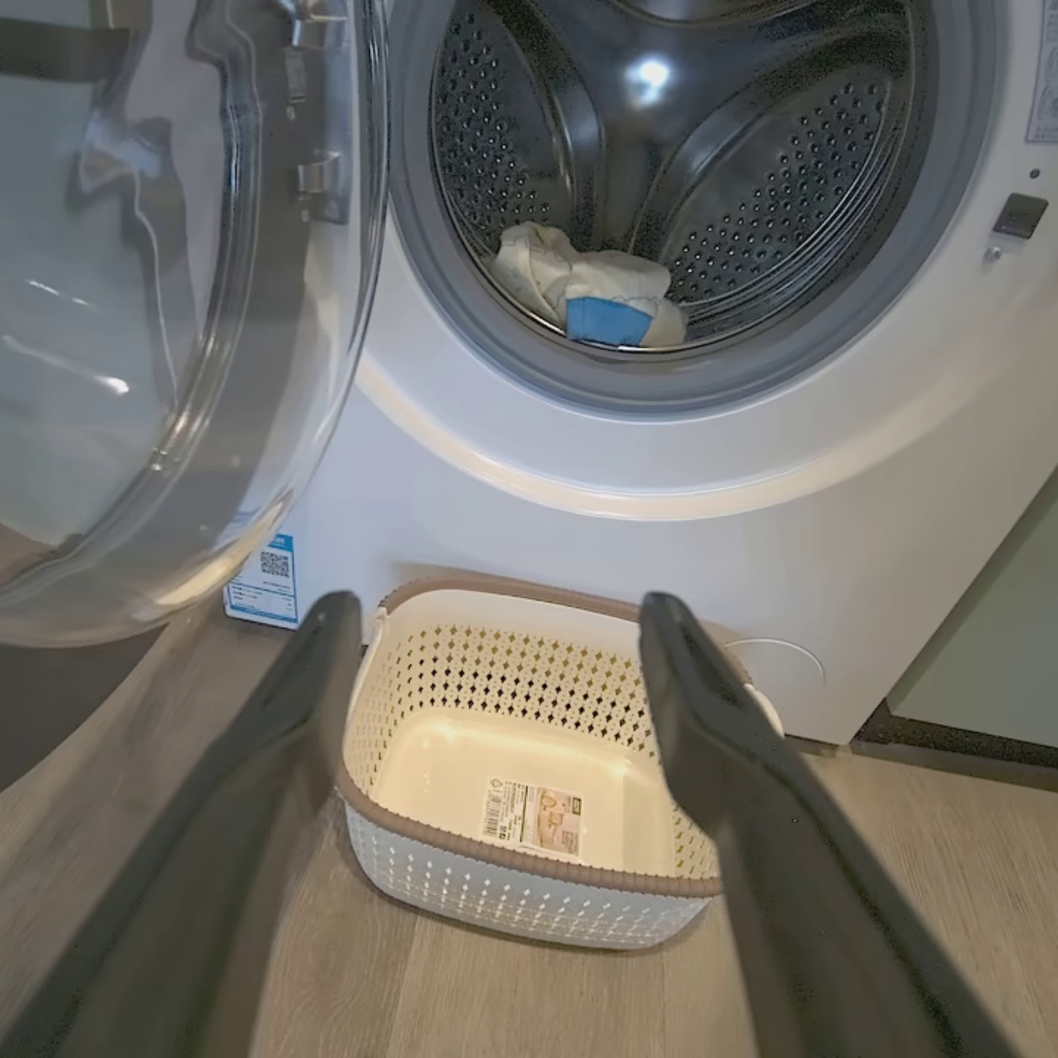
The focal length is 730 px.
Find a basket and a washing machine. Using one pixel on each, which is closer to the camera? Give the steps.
Basket: at (535, 776), depth ≈ 61.2 cm
Washing machine: at (926, 181), depth ≈ 38.3 cm
Comparison: 38.3 < 61.2
Closer: washing machine
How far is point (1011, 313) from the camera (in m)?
0.412
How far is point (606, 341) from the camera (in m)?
0.557
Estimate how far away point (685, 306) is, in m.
0.595
